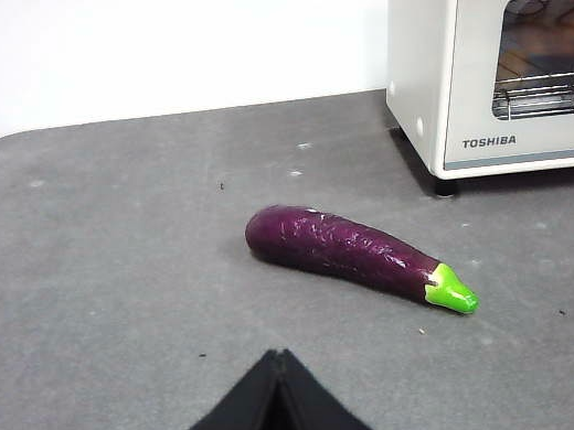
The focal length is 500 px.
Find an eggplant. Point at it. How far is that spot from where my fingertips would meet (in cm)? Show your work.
Where the fingertips would meet: pixel (281, 385), depth ≈ 12.3 cm
Eggplant: pixel (357, 256), depth ≈ 33.1 cm
Forward = object depth − fingertip depth = 33.1 − 12.3 = 20.8 cm
Right of the fingertips ≈ 5.1 cm
Down from the fingertips ≈ -3.6 cm
Total distance = √(forward² + right² + down²) = √(20.8² + 5.1² + (-3.6)²) = 21.7 cm
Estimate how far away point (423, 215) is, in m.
0.415
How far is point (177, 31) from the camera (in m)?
0.683
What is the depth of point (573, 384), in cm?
25.9
